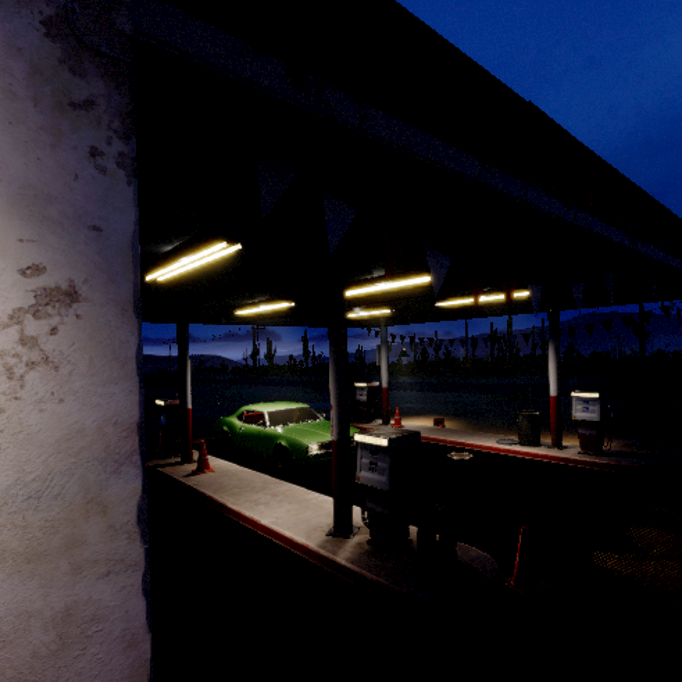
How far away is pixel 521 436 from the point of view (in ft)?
38.1

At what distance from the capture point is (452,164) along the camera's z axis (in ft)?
9.87

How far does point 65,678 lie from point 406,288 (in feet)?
30.7

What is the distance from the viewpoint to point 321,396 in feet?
98.1

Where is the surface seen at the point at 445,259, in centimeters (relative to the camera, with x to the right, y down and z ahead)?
(84, -64, 350)

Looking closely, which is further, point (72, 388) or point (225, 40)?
point (225, 40)

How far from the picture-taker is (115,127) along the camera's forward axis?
1698 millimetres

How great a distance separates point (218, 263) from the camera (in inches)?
284

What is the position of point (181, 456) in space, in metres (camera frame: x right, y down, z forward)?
(-3.92, 2.90, 11.27)

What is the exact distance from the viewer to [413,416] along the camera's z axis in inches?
741

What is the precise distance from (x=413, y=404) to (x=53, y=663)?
70.9 ft

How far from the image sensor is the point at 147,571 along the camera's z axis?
5.52 feet

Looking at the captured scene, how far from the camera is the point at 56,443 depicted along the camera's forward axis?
1.53 metres

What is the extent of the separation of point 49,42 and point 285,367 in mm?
77982

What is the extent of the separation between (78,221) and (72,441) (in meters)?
0.75

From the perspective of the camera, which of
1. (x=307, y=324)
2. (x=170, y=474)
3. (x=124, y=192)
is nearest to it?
(x=124, y=192)

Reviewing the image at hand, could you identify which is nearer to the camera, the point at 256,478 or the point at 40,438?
the point at 40,438

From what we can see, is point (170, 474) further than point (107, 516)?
Yes

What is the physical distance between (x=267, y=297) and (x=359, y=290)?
325cm

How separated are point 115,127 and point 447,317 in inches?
623

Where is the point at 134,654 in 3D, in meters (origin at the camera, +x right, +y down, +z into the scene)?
(-0.75, 1.15, 1.64)

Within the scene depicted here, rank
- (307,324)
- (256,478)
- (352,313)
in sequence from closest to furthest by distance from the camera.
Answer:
(256,478) < (352,313) < (307,324)

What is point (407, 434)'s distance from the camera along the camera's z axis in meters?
5.79
